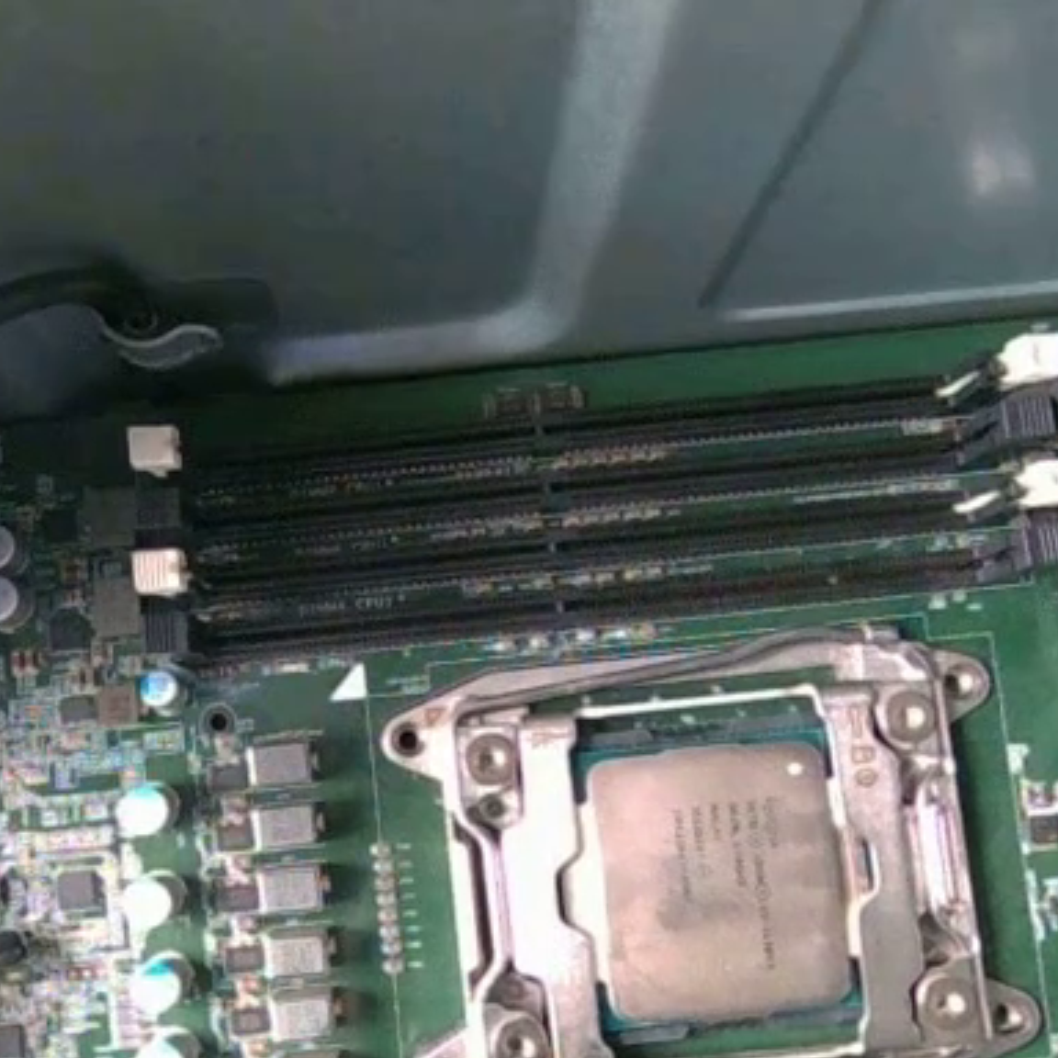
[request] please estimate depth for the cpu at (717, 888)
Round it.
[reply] 17 cm
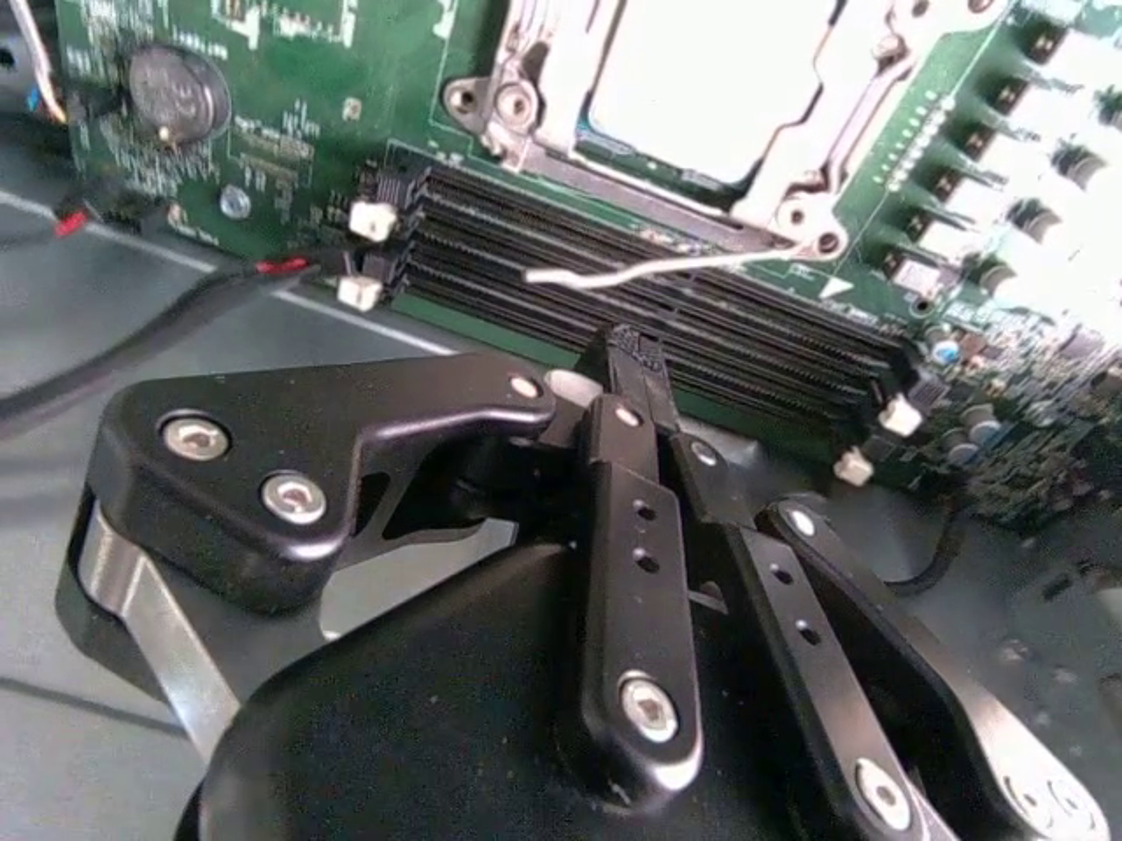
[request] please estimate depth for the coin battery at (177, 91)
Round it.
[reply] 16 cm
